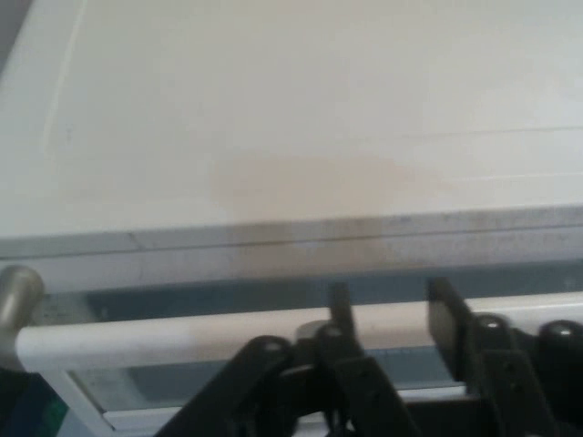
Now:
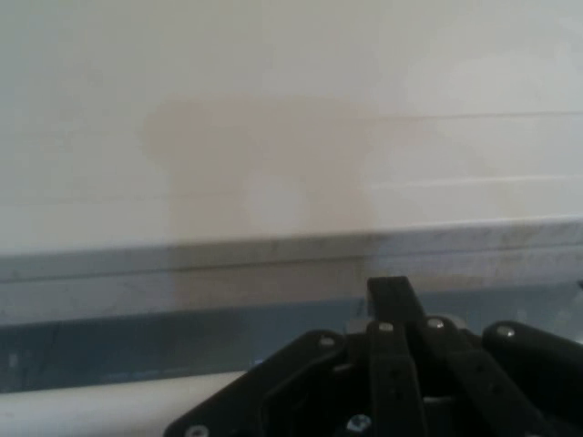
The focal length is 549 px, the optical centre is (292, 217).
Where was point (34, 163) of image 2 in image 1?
[165, 173]
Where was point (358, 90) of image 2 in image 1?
[387, 119]
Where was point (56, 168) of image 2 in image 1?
[180, 177]
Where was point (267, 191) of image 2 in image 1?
[321, 190]
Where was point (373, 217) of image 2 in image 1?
[397, 206]
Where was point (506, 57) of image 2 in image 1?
[502, 92]
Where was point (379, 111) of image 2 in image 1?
[402, 134]
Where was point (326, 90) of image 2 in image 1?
[363, 120]
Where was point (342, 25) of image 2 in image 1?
[376, 73]
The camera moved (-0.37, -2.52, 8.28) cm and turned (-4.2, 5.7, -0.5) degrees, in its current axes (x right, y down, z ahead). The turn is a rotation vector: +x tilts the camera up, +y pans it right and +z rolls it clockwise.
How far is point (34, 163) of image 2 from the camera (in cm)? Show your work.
Same point in image 1: (165, 173)
Lens distortion: small
Corrected for the turn = (165, 173) rotated by (4.2, -5.7, 0.5) degrees = (105, 129)
Shift in x = 105 - 34 = 71 px
Pixels from centre = 105 - 292 = -187 px
Depth = (focal length × move right - pixels from centre × move ahead) / shift = (549 × (-0.37) - (-187) × 8.28) / 71 = (-203.13 - (-1548.36)) / 71 = 1345.23 / 71 = 18.9 cm
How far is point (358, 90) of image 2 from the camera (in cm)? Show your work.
Same point in image 1: (387, 119)
Lens distortion: small
Corrected for the turn = (387, 119) rotated by (4.2, -5.7, 0.5) degrees = (334, 79)
Shift in x = 334 - 358 = -24 px
Pixels from centre = 334 - 292 = 42 px
Depth = (focal length × move right - pixels from centre × move ahead) / shift = (549 × (-0.37) - 42 × 8.28) / (-24) = (-203.13 - 347.76) / (-24) = -550.89 / (-24) = 23.0 cm
